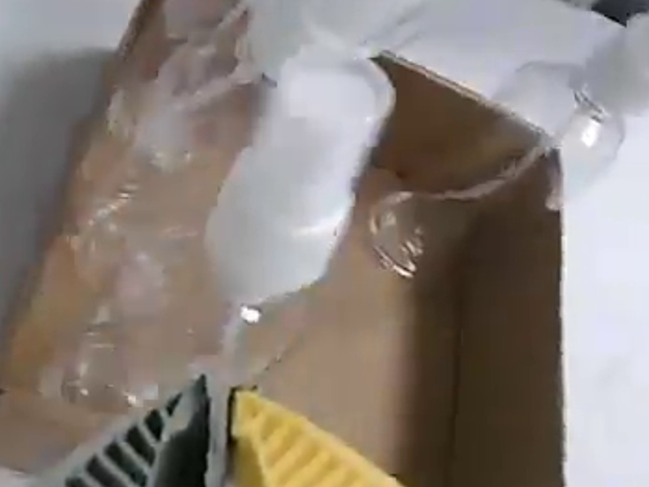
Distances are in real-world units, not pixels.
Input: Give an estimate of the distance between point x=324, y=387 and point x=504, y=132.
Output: 11 cm
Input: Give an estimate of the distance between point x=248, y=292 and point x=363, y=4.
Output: 6 cm
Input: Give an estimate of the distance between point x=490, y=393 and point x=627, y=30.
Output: 12 cm
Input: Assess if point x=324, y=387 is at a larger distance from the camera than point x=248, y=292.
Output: yep
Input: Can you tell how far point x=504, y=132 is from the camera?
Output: 29 cm
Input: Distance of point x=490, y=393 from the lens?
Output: 28 cm
